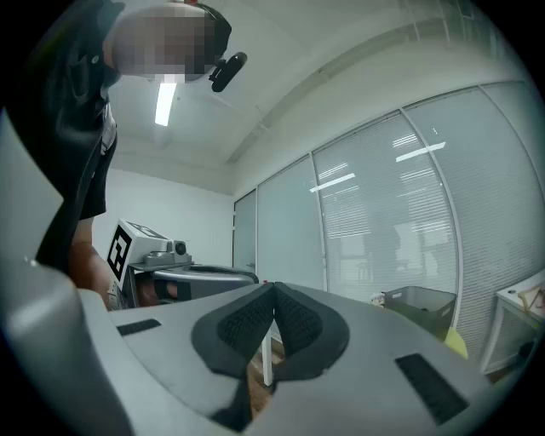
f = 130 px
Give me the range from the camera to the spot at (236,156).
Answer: Depth: 2.94 m.
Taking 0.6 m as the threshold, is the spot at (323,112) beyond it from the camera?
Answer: yes
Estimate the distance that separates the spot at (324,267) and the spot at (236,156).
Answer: About 3.05 m, straight-line.
